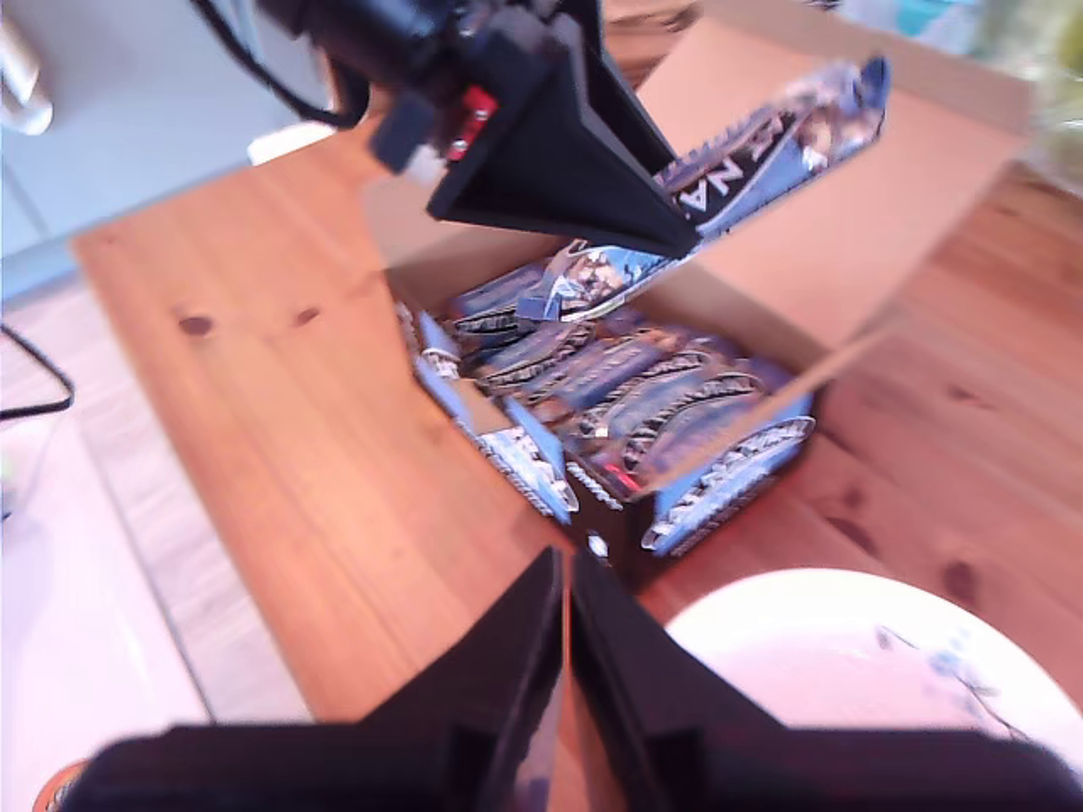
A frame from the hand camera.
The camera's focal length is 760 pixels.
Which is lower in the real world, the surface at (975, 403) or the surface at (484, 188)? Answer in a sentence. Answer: The one that's lower is the surface at (975, 403).
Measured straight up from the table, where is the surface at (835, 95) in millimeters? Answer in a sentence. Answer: Measured up from the table, the surface at (835, 95) is at 252 mm.
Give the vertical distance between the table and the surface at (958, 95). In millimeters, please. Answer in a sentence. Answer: Measured up from the table, the surface at (958, 95) is at 171 mm.
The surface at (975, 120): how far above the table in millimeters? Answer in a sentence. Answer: Measured up from the table, the surface at (975, 120) is at 163 mm.
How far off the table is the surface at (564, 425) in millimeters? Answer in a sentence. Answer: The surface at (564, 425) is 60 mm above the table.
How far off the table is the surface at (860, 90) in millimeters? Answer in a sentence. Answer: Relative to the table, the height of the surface at (860, 90) is 254 mm.
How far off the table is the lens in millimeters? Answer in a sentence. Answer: The camera is 364 mm above the table.
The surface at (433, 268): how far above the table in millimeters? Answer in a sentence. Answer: The surface at (433, 268) is 73 mm above the table.
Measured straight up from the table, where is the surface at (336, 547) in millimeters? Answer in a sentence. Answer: Measured up from the table, the surface at (336, 547) is at 0 mm.
